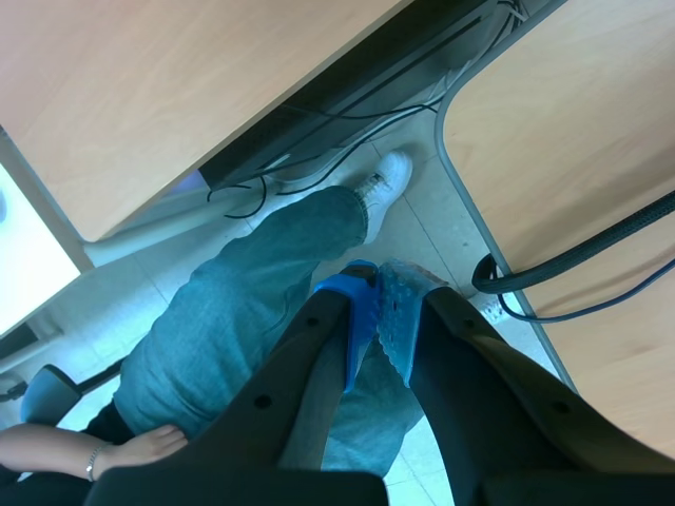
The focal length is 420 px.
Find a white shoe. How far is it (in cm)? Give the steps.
Pixel: (388, 178)
Edges: (363, 185), (392, 203)
Apparent size = sqrt((392 - 363)^2 + (203 - 185)^2) = 34 px
Physical size ≈ 9.2 cm
Distance = focal length * physical size / apparent size = 420 * 9.2 / 34 = 113.6 cm
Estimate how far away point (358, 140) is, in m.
1.128
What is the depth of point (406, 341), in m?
0.113
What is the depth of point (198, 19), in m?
0.409
